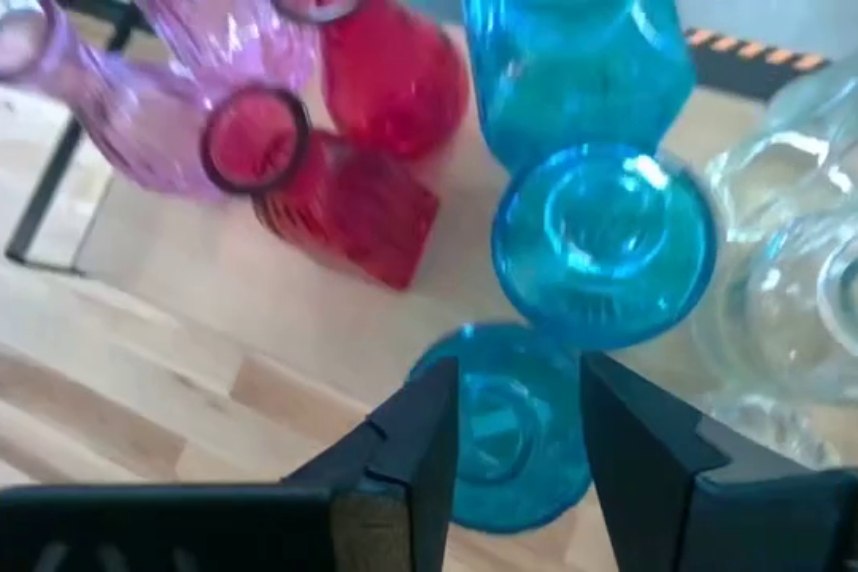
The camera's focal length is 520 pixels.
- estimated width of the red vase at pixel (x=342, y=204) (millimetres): 45
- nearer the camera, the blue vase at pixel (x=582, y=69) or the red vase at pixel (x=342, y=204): blue vase
